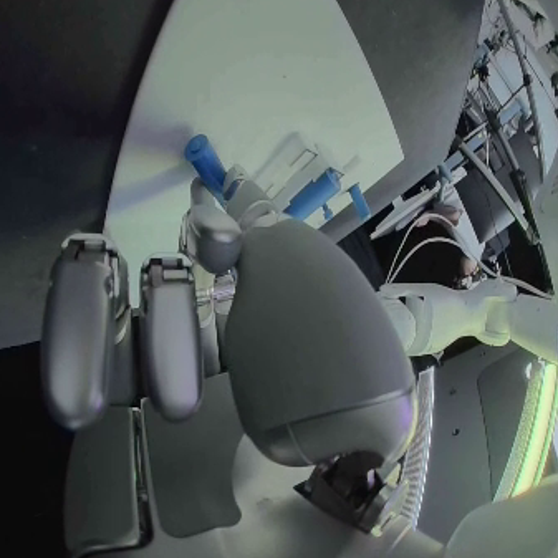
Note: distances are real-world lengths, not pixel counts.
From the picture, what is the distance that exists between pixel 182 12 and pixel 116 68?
33mm

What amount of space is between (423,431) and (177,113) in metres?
3.08

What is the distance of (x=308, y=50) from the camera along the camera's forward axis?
0.297ft

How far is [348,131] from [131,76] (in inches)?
6.85

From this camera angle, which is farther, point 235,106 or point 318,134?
point 318,134

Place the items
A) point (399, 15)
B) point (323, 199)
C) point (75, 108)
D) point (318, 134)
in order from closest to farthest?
point (75, 108) < point (399, 15) < point (318, 134) < point (323, 199)

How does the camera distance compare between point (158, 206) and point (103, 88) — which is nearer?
point (103, 88)

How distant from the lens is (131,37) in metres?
0.05

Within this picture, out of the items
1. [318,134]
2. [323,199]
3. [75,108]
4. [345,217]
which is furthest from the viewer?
[345,217]

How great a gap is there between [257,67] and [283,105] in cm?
3.4

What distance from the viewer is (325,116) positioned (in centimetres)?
14.6

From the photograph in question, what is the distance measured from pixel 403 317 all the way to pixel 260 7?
0.39 meters

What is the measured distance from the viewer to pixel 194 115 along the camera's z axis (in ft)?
0.31

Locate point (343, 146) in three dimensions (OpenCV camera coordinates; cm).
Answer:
(6.5, -10.1, 19.8)

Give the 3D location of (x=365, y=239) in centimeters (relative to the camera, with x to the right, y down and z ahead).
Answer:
(99.1, -34.3, 245.5)

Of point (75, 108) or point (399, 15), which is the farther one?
point (399, 15)

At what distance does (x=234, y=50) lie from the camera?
74 mm

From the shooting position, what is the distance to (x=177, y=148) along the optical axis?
0.11m

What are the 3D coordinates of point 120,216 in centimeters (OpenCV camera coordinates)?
(-10.9, -3.2, 12.6)

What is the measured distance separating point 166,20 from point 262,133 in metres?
0.09

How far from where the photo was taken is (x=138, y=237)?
159 mm

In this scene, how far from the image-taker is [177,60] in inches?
2.59

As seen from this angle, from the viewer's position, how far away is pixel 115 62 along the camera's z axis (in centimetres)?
5.4
